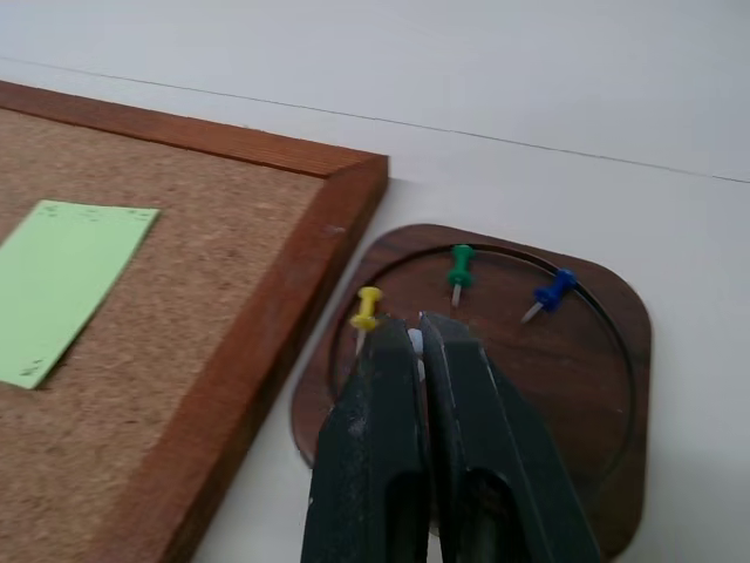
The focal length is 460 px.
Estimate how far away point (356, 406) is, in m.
0.069
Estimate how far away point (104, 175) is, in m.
0.188
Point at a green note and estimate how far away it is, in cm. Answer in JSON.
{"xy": [68, 251], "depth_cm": 16.3}
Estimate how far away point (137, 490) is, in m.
0.111
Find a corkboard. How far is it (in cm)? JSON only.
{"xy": [97, 445], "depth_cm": 12.0}
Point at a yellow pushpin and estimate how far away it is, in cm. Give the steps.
Position in the image: (368, 298)
Edges: (356, 349), (373, 287)
Apparent span = √((373 - 356)² + (349 - 287)²) = 64 px
True span ≈ 2.1 cm
Distance = focal length · true span / apparent span = 460 · 2.1 / 64 = 15.1 cm
